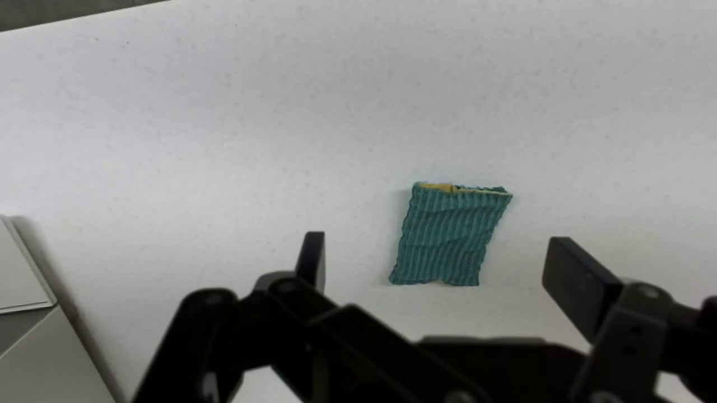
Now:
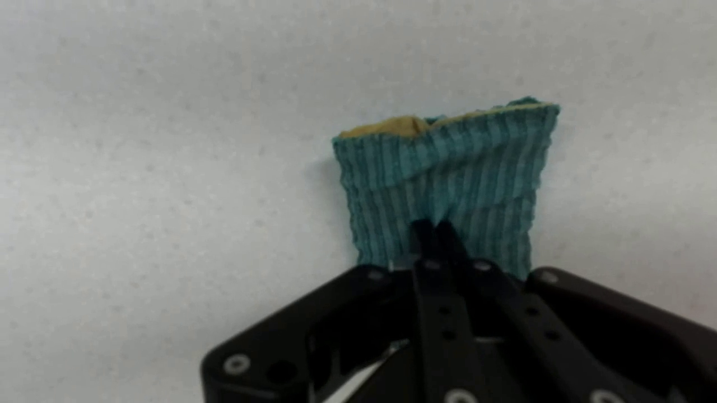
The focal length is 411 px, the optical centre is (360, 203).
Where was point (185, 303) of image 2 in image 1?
hidden
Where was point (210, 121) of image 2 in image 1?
[341, 166]
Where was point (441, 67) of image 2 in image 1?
[456, 155]
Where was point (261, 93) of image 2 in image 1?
[369, 156]
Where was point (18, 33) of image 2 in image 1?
[260, 117]
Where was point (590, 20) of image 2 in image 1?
[528, 144]
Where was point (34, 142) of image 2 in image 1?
[253, 165]
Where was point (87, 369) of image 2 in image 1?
[247, 280]
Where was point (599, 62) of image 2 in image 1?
[530, 163]
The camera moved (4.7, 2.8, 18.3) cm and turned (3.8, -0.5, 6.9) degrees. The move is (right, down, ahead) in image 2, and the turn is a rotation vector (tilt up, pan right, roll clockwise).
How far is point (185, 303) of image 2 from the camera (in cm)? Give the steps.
In image 1: hidden, so can't triangulate
Estimated depth ≈ 20.1 cm
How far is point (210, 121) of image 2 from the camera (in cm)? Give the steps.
In image 1: (341, 166)
Lens distortion: small
With the camera's turn undone = (341, 166) rotated by (-3.8, 0.5, -6.9) degrees = (342, 196)
Parallax in x = 342 - 210 = 132 px
Pixels from centre = 342 - 360 = -18 px
Depth = (focal length · move right - pixels from centre · move ahead) / parallax = (411 · 4.7 - (-18) · 18.3) / 132 = (1931.7 - (-329.4)) / 132 = 2261.1 / 132 = 17.1 cm
